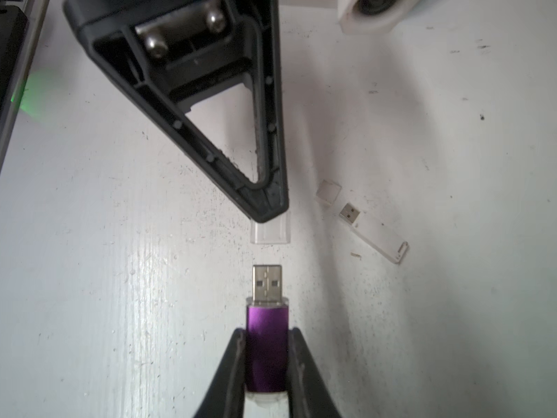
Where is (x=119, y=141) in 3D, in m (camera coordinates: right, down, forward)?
(-0.143, -0.056, 0.203)

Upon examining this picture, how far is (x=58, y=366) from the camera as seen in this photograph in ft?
0.482

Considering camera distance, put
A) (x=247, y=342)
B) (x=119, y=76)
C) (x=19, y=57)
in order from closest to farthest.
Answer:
(x=119, y=76), (x=247, y=342), (x=19, y=57)

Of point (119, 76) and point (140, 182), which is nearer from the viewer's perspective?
point (119, 76)

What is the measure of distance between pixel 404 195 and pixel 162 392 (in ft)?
0.745

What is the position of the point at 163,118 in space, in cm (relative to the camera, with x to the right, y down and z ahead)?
(-3.9, -2.8, 7.7)

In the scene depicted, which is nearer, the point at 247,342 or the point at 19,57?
the point at 247,342

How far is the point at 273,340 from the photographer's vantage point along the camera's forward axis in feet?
0.300

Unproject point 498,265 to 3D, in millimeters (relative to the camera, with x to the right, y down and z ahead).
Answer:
(173, 41, 195)

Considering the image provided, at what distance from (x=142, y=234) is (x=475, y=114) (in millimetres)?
327

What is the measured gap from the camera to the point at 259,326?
0.298ft

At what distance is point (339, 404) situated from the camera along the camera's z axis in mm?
155

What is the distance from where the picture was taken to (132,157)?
199 millimetres

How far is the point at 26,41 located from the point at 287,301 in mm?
358

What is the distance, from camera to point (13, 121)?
200mm

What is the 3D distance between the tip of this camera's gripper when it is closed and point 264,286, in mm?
20

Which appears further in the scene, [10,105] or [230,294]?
[10,105]

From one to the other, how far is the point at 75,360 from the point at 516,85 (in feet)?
1.495

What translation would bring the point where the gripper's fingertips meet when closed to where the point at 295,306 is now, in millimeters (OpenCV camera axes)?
(17, 16, 76)

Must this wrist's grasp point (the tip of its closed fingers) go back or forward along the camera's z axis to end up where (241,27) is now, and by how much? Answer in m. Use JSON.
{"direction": "back", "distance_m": 0.017}

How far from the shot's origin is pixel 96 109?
0.692 feet

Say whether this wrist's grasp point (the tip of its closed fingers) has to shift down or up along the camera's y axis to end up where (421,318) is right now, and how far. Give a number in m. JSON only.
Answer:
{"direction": "down", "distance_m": 0.024}

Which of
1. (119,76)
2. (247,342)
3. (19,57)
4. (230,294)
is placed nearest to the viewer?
(119,76)

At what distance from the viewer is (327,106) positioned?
0.762ft

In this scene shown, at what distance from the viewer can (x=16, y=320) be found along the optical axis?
0.501ft

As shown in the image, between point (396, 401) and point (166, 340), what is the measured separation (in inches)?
6.20

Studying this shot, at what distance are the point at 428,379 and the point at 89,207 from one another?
0.908 feet
